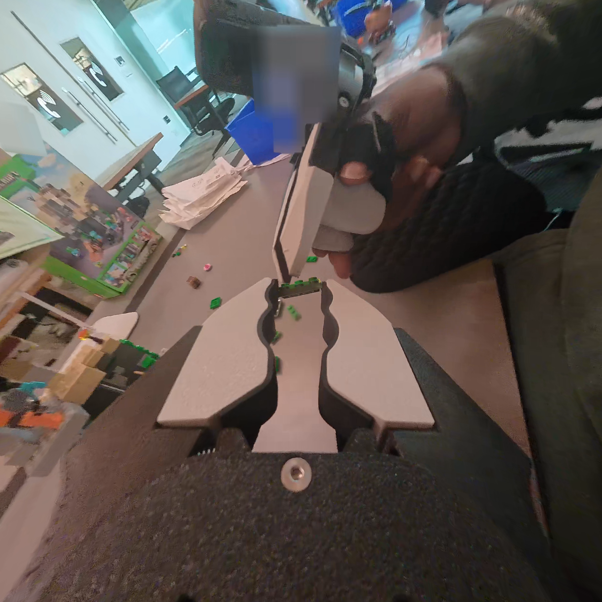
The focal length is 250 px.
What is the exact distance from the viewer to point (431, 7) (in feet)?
2.251

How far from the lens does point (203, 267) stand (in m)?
0.461

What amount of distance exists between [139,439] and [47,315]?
183.1cm

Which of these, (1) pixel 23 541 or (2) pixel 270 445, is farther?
(1) pixel 23 541

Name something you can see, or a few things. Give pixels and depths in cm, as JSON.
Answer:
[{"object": "green-topped plate", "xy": [299, 288], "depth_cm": 14.1}, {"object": "blue bin", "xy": [251, 130], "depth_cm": 57.6}]

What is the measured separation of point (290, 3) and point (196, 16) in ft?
3.331

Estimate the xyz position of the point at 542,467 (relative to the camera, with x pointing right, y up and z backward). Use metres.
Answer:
(0.134, -0.092, -0.140)

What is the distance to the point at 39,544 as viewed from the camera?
271mm

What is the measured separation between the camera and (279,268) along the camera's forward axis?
153 millimetres

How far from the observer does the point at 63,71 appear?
385.3 centimetres

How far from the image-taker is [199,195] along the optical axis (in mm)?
616

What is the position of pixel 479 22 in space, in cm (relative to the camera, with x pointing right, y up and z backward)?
(12.5, 19.5, -17.7)

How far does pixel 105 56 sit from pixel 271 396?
6.837m

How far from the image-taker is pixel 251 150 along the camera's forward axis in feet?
2.021

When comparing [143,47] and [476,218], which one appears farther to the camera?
[143,47]

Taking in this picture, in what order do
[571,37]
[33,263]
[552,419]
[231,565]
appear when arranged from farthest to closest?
1. [33,263]
2. [571,37]
3. [552,419]
4. [231,565]

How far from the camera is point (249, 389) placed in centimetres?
6.9

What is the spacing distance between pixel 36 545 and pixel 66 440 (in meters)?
0.193
